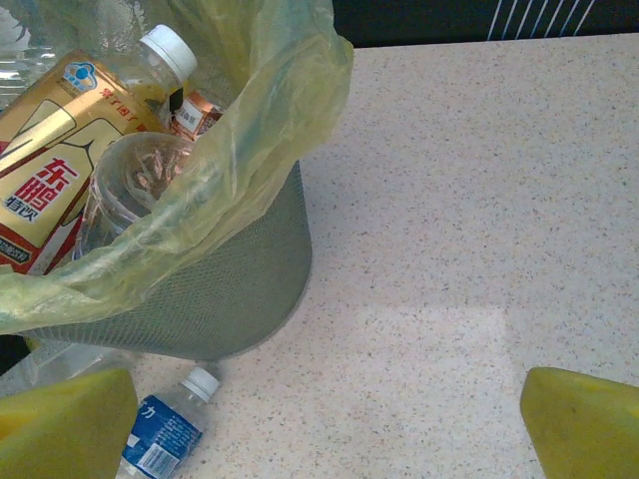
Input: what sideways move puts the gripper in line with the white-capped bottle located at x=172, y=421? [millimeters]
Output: 124 to the left
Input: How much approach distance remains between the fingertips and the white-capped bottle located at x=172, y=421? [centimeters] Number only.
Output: 15.1
